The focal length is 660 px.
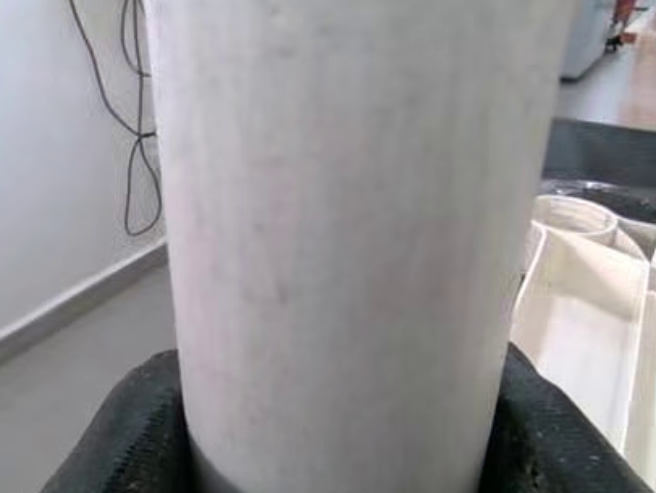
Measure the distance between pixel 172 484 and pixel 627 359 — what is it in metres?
0.251

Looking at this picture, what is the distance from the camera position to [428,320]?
0.057 meters

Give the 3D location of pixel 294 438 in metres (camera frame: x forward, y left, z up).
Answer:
(0.059, 0.003, -0.018)

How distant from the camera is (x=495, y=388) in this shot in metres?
0.067

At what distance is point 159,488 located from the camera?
0.064 m

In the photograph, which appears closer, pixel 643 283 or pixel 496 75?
pixel 496 75

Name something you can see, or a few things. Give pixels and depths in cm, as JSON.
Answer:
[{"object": "leg", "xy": [332, 233], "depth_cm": 5.4}]

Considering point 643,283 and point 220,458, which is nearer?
point 220,458

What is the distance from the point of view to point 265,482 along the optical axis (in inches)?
2.44

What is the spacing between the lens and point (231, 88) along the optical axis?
0.174 feet

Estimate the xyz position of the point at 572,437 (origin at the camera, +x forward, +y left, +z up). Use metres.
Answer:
(0.068, -0.025, -0.020)

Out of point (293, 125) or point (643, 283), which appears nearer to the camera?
point (293, 125)

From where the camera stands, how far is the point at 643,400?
26.7 centimetres

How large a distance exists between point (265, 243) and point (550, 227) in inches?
12.69

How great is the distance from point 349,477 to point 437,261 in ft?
0.072

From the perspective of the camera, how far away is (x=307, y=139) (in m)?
0.053

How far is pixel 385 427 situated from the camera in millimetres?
59

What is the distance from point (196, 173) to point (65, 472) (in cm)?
3.5
